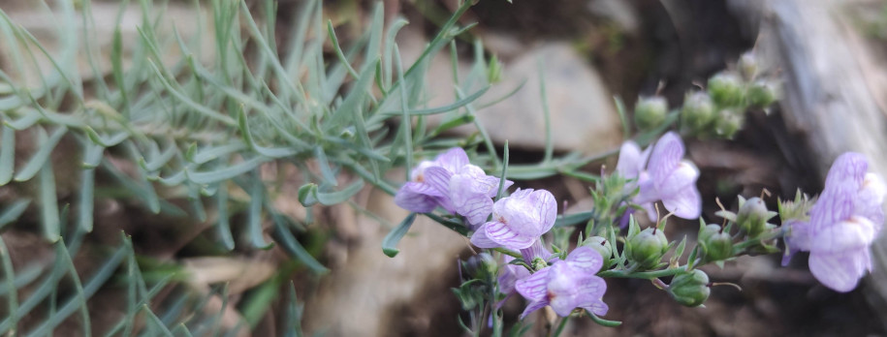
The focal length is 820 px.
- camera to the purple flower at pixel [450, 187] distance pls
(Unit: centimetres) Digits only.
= 11.0
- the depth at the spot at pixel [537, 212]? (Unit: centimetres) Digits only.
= 10.6
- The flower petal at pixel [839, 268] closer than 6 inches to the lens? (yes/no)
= Yes
